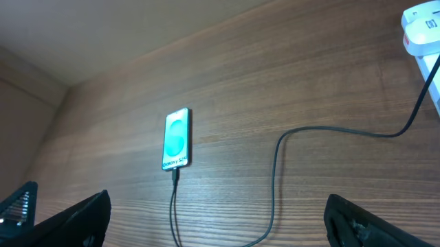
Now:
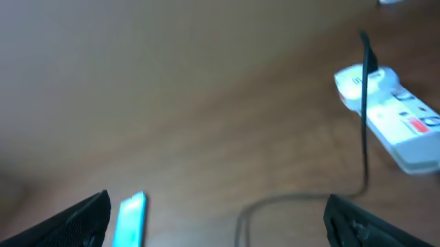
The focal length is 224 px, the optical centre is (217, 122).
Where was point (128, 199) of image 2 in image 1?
[171, 111]
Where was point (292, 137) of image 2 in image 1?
[339, 73]
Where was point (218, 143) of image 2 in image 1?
[261, 69]
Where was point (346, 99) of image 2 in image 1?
[410, 43]
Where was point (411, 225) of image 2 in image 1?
[431, 163]
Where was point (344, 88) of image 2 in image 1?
[412, 29]
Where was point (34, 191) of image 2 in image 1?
[76, 93]
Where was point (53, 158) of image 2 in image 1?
[90, 65]
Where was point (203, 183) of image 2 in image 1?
[244, 106]
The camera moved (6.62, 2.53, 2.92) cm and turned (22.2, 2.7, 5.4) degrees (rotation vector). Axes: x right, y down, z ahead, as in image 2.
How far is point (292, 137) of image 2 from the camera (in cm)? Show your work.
Same point in image 1: (339, 73)
Lens distortion: small
Corrected for the turn = (339, 73) rotated by (-22.2, -2.7, -5.4) degrees = (323, 151)
Parallax in x = 323 - 292 = 31 px
Pixels from centre = 323 - 217 = 106 px
Depth = (focal length · move right - pixels from centre · move ahead) / parallax = (224 · 6.62 - 106 · 2.92) / 31 = (1482.88 - 309.52) / 31 = 1173.36 / 31 = 37.9 cm
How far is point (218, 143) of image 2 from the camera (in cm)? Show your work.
Same point in image 1: (261, 69)
Lens distortion: small
Corrected for the turn = (261, 69) rotated by (-22.2, -2.7, -5.4) degrees = (248, 154)
Parallax in x = 248 - 218 = 30 px
Pixels from centre = 248 - 217 = 31 px
Depth = (focal length · move right - pixels from centre · move ahead) / parallax = (224 · 6.62 - 31 · 2.92) / 30 = (1482.88 - 90.52) / 30 = 1392.36 / 30 = 46.4 cm
